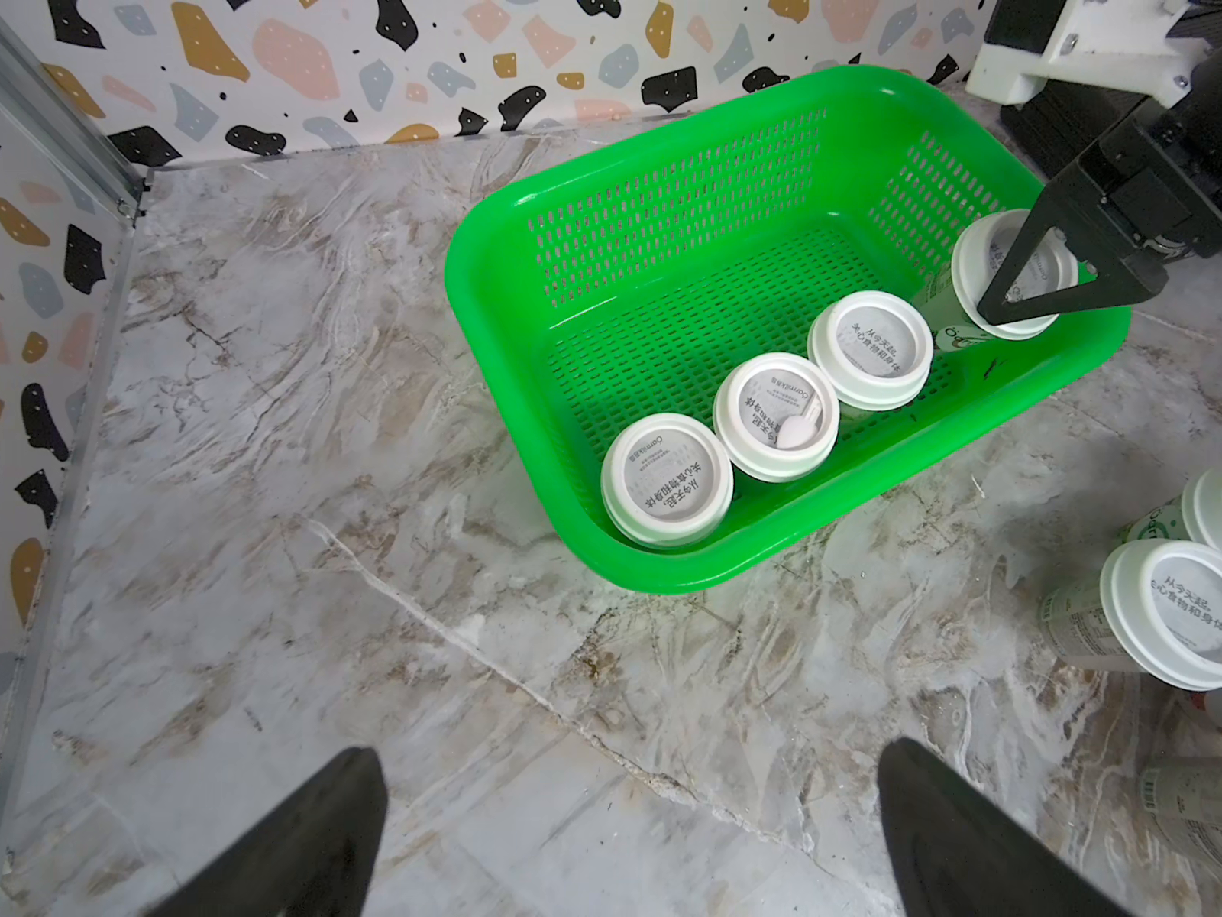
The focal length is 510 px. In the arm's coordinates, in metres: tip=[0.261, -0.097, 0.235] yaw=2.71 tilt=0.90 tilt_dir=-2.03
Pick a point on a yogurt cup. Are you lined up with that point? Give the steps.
Yogurt cup: at (1169, 616)
Going straight down, the gripper lands at: (615, 742)
Error right in the picture ~ 0.287 m
Error up in the picture ~ 0.055 m
Picture right, in the arm's axes = (cos(yaw), sin(yaw)) = (cos(2.71), sin(2.71)) = (-0.908, 0.418)
Picture up, in the arm's axes = (-sin(yaw), cos(yaw)) = (-0.418, -0.908)
Move = error right * picture right + error up * picture up = 0.287 * (-0.908, 0.418) + 0.055 * (-0.418, -0.908) = (-0.284, 0.070) m
Target = tip + move = (0.261, -0.097) + (-0.284, 0.070) = (-0.023, -0.027) m
Distance to move = sqrt((-0.284)**2 + 0.070**2) = 0.292 m
Lined up (within 0.02 m)? 0.292 >= 0.02, so no
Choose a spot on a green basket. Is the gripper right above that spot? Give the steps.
Green basket: at (661, 259)
Going straight down, the gripper lands at: (615, 742)
Error right in the picture ~ 0.033 m
Error up in the picture ~ 0.319 m
Picture right, in the arm's axes = (cos(yaw), sin(yaw)) = (cos(2.71), sin(2.71)) = (-0.908, 0.418)
Picture up, in the arm's axes = (-sin(yaw), cos(yaw)) = (-0.418, -0.908)
Move = error right * picture right + error up * picture up = 0.033 * (-0.908, 0.418) + 0.319 * (-0.418, -0.908) = (-0.163, -0.276) m
Target = tip + move = (0.261, -0.097) + (-0.163, -0.276) = (0.098, -0.373) m
Distance to move = sqrt((-0.163)**2 + (-0.276)**2) = 0.321 m
Lined up (within 0.02 m)? 0.321 >= 0.02, so no
